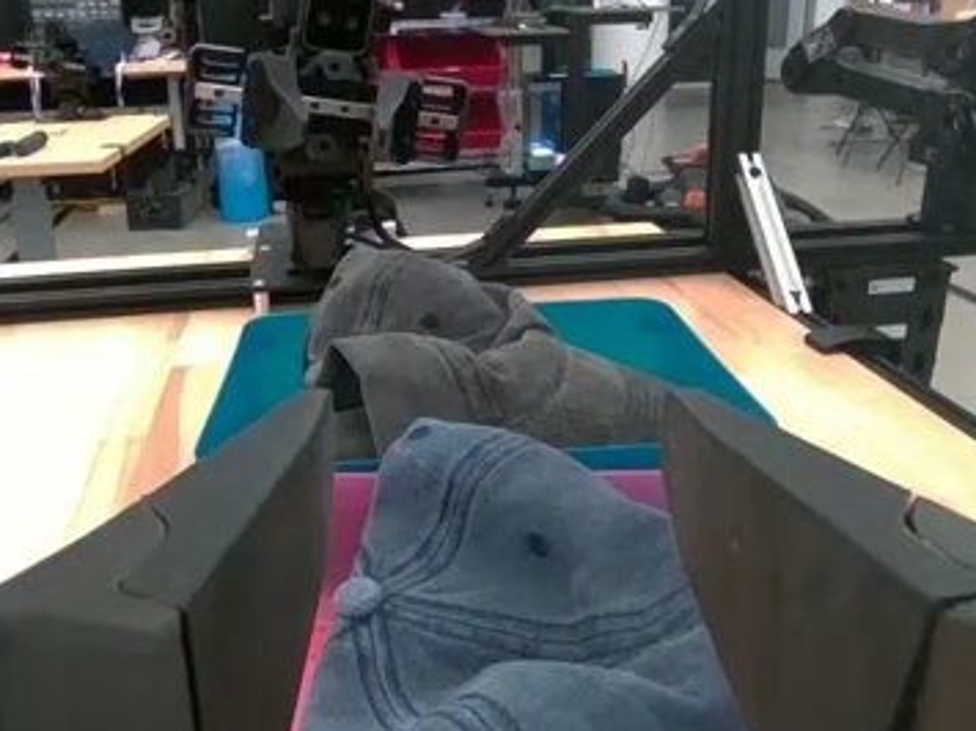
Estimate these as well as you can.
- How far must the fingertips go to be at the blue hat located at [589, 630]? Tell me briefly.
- approx 186 mm
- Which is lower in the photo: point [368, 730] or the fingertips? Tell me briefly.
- Point [368, 730] is lower in the photo.
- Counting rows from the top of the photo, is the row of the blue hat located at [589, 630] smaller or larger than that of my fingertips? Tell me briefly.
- The row number is larger for the blue hat located at [589, 630].
